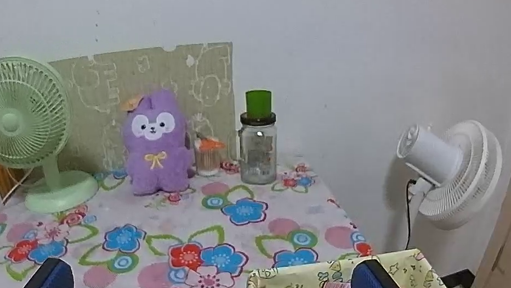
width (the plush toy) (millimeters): 129
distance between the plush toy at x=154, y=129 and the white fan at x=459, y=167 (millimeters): 724
